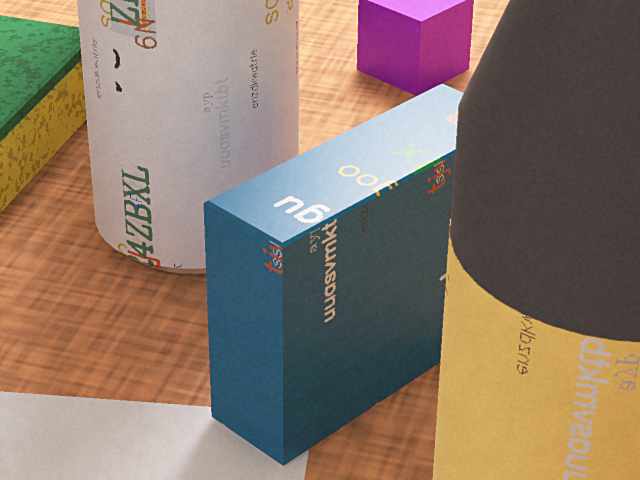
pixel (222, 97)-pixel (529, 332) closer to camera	Pixel (529, 332)
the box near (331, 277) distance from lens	371 mm
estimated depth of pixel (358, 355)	393 mm
